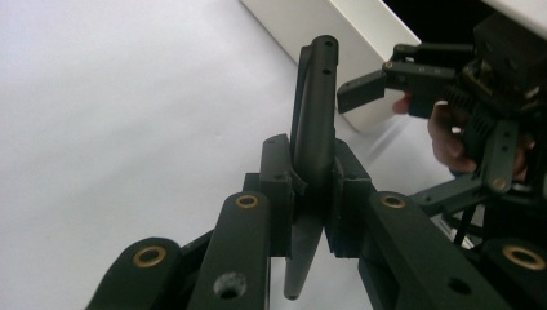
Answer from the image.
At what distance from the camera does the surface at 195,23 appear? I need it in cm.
Approx. 33.0 centimeters
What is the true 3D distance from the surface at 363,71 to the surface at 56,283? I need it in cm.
Approx. 32.3 centimeters
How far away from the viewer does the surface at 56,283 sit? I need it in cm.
Approx. 18.1 centimeters
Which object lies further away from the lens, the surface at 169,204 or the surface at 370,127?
The surface at 370,127
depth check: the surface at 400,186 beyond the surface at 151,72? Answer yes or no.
Yes
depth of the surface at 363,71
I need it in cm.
Approx. 30.8 centimeters
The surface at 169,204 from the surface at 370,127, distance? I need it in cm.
Approx. 25.0 centimeters
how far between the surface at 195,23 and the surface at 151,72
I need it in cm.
Approx. 9.5 centimeters
